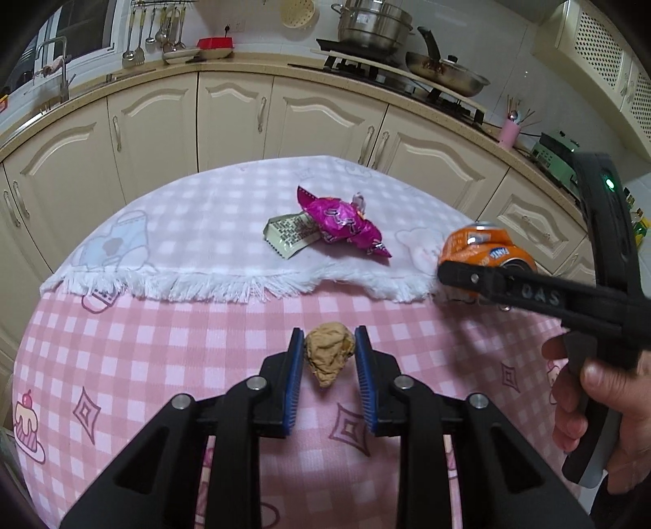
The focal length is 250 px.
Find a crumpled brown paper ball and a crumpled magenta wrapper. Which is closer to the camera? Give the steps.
Crumpled brown paper ball: pixel (328, 353), depth ≈ 11.4 cm
Crumpled magenta wrapper: pixel (346, 224), depth ≈ 18.2 cm
Compare the depths: 11.4 < 18.2
Closer: crumpled brown paper ball
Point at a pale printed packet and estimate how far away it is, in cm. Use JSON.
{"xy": [289, 234], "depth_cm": 19.3}
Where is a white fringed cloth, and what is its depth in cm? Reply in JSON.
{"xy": [195, 216], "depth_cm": 19.5}
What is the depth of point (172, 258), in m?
0.161
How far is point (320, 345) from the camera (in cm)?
11.5
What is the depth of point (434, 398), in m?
0.068
